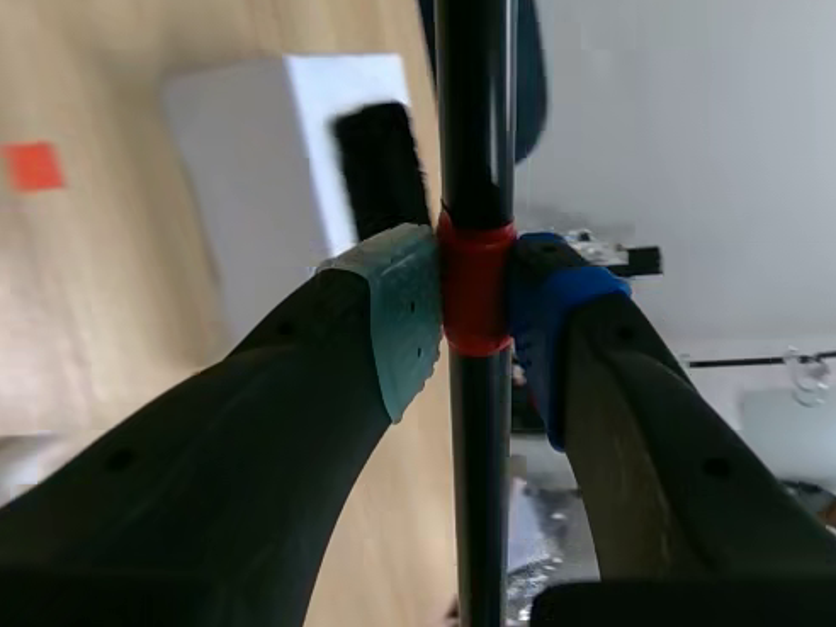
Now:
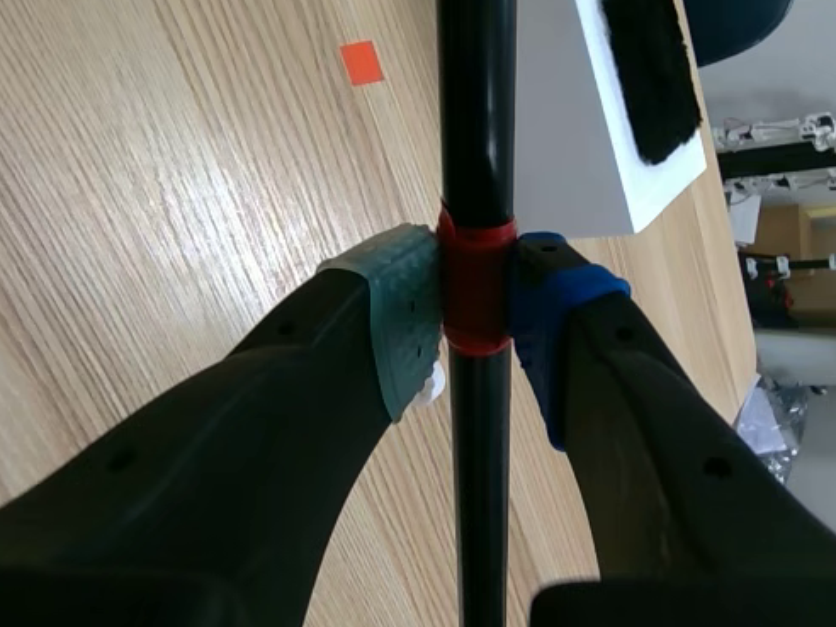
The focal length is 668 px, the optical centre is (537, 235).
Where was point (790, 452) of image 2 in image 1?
[553, 561]
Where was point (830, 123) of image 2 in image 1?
[588, 239]
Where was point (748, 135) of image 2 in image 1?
hidden
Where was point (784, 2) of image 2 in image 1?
[535, 133]
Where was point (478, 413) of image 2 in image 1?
on the gripper
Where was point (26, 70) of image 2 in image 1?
out of view
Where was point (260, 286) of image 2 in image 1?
out of view
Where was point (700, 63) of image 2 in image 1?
hidden
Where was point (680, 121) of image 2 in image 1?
hidden
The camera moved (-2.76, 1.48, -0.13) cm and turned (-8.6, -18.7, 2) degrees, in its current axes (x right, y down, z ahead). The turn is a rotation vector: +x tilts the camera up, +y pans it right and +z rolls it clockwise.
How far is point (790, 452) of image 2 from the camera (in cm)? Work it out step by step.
In image 1: (553, 561)
Lens distortion: small
Corrected for the turn = (553, 561) rotated by (8.6, 18.7, -2) degrees = (783, 456)
Shift in x = 783 - 790 = -7 px, too small to triangulate
Estimated depth ≈ 214.5 cm
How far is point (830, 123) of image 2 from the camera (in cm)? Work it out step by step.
In image 1: (588, 239)
Lens distortion: small
Corrected for the turn = (588, 239) rotated by (8.6, 18.7, -2) degrees = (822, 127)
Shift in x = 822 - 830 = -8 px, too small to triangulate
Estimated depth ≈ 176.0 cm
